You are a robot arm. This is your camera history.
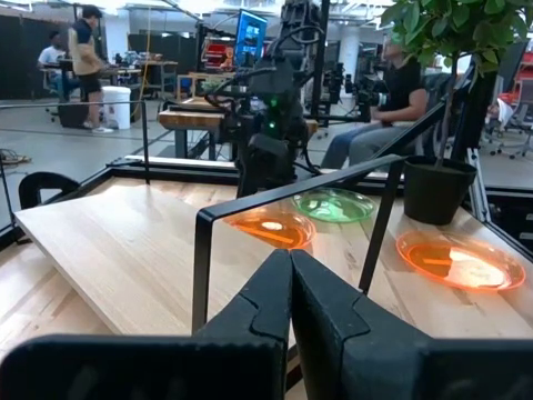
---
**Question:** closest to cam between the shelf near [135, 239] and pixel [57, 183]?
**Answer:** the shelf near [135, 239]

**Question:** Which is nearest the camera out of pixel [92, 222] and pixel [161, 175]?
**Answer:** pixel [92, 222]

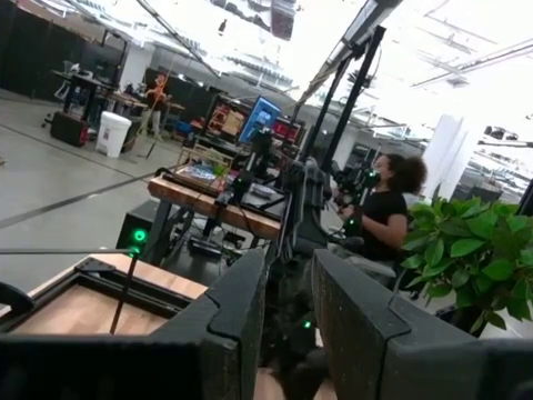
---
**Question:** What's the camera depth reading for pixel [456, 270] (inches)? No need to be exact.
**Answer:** 20 in

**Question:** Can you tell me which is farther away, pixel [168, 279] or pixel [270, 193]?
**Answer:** pixel [270, 193]

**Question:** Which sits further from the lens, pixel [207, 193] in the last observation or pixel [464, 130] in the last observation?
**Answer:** pixel [464, 130] in the last observation

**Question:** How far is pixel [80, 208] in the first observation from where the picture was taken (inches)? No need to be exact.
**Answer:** 19 in

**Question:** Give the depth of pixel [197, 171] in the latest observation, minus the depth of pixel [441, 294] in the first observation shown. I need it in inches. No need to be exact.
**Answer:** 62 in

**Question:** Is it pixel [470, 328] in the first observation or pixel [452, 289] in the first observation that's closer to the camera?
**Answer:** pixel [470, 328] in the first observation

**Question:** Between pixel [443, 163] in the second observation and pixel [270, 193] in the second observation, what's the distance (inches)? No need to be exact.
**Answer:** 136 in

